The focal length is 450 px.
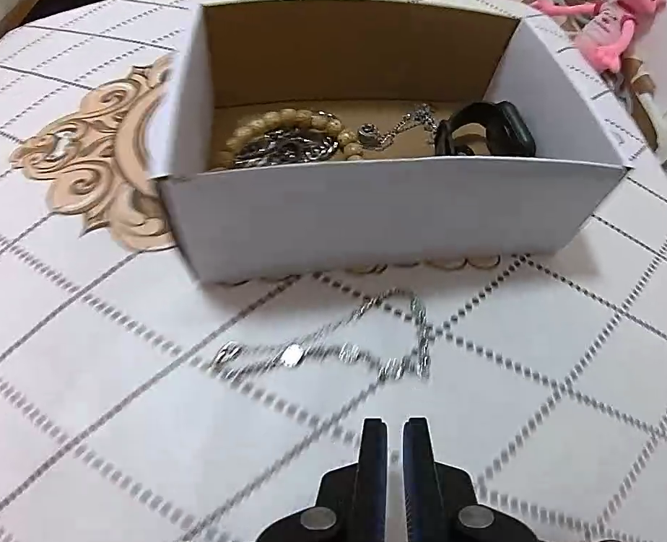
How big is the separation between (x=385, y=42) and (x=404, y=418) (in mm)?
191

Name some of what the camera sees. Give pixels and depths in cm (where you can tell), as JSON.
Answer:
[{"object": "silver chain necklace", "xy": [338, 348]}, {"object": "white cardboard box", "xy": [388, 215], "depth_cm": 16.3}]

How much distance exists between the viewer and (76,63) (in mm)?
269

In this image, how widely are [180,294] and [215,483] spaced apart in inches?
3.18

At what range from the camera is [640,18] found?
0.592 m

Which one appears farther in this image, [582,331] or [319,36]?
[319,36]

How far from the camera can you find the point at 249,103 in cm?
24.2

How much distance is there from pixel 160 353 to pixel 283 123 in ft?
0.420

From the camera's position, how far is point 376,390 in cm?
17.0

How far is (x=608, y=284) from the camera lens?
8.09 inches

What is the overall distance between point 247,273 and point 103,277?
0.071 metres

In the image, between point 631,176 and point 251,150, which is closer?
point 251,150

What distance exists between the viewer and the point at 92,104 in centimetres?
24.5

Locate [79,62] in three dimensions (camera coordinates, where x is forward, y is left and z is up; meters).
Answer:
(0.270, 0.198, 0.161)

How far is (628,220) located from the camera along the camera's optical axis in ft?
0.760

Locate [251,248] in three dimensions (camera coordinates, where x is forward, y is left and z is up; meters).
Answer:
(0.168, 0.031, 0.009)

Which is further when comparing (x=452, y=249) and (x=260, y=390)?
(x=452, y=249)

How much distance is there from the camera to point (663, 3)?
0.542 meters
